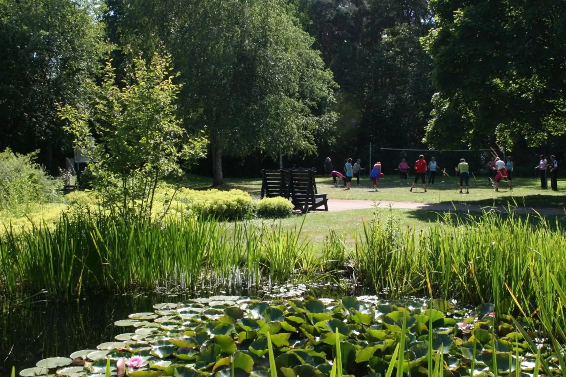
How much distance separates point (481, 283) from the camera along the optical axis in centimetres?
512

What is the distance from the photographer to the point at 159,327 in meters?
4.52

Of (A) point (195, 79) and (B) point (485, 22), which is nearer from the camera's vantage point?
(B) point (485, 22)

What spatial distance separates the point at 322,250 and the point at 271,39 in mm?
20777

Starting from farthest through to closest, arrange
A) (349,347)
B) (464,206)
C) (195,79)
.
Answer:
(195,79) > (464,206) > (349,347)

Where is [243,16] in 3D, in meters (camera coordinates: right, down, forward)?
(-1.69, -7.36, 26.12)

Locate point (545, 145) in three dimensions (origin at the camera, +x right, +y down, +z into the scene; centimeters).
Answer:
(1585, -262, 3548)

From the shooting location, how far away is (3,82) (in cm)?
3045

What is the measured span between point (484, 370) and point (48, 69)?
3300cm

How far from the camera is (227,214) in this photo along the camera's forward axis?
13771mm

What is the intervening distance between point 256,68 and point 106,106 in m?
18.6

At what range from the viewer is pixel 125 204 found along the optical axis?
7.01 metres

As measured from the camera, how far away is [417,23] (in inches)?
1670

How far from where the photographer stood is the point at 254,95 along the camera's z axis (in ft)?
85.3

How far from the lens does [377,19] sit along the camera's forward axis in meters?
43.2

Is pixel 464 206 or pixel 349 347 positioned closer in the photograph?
pixel 349 347

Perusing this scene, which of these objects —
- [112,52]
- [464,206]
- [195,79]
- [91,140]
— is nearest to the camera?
[91,140]

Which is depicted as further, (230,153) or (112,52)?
(112,52)

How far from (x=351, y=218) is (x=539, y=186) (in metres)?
15.6

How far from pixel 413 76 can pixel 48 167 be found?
879 inches

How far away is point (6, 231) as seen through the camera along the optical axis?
5.80 meters

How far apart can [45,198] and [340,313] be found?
11111 mm

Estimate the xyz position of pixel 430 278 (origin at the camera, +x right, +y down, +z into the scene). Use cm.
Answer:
(138, 84, 552)
